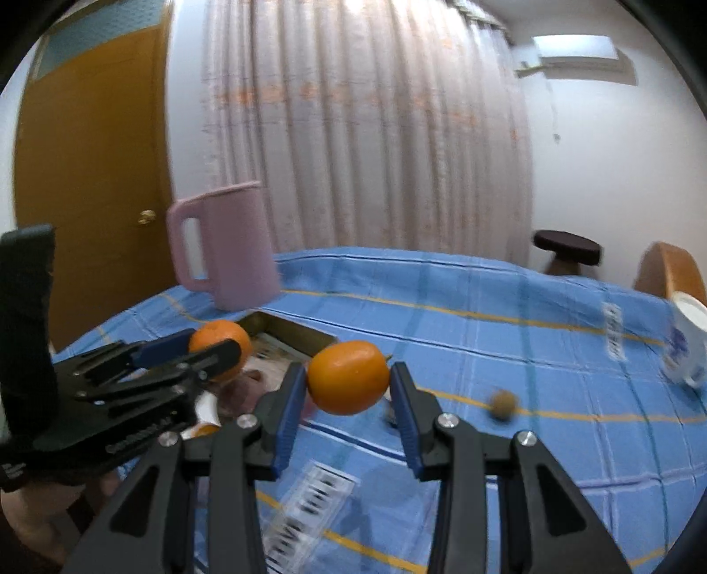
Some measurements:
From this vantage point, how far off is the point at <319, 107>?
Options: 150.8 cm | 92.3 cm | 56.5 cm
92.3 cm
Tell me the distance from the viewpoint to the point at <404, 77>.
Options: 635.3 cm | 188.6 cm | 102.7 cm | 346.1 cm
102.7 cm
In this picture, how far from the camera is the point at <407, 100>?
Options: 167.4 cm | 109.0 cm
109.0 cm
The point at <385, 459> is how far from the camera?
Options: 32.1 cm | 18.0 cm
18.0 cm
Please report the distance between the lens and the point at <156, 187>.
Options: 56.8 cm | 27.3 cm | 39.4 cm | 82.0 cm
82.0 cm
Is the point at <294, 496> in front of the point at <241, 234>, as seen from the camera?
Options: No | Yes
Yes
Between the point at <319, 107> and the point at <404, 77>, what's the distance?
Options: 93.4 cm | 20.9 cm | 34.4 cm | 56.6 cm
56.6 cm
